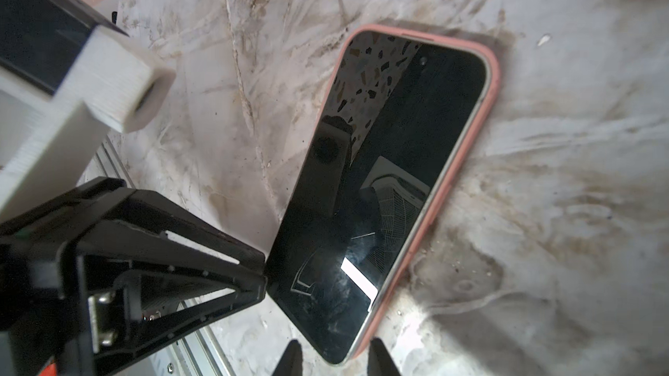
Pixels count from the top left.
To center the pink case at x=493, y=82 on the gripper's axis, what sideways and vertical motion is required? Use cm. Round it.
Shift 6 centimetres to the right and 8 centimetres up.
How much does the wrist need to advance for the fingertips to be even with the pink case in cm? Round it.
4 centimetres along the approach axis.
